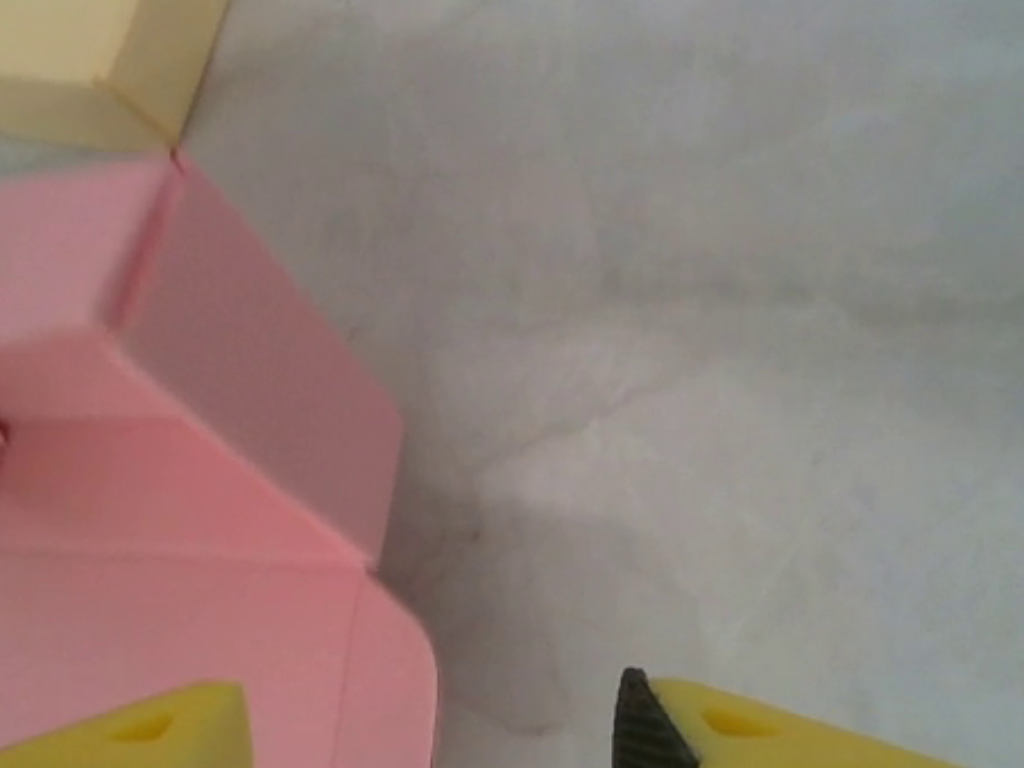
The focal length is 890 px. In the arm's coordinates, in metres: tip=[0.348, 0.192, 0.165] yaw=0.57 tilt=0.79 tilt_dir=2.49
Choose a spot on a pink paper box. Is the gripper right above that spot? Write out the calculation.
Pink paper box: at (87, 381)
Where the gripper would land: (629, 672)
Gap right in the image ~ -0.135 m
Gap up in the image ~ 0.079 m
Image right, in the arm's axes = (cos(yaw), sin(yaw)) = (cos(0.57), sin(0.57)) = (0.842, 0.540)
Image up, in the arm's axes = (-sin(yaw), cos(yaw)) = (-0.540, 0.842)
Move = gap right * image right + gap up * image up = -0.135 * (0.842, 0.540) + 0.079 * (-0.540, 0.842) = (-0.156, -0.006) m
Target = tip + move = (0.348, 0.192) + (-0.156, -0.006) = (0.192, 0.186) m
Length of the move = sqrt((-0.156)**2 + (-0.006)**2) = 0.156 m
Lined up (within 0.02 m)? 0.156 >= 0.02, so no
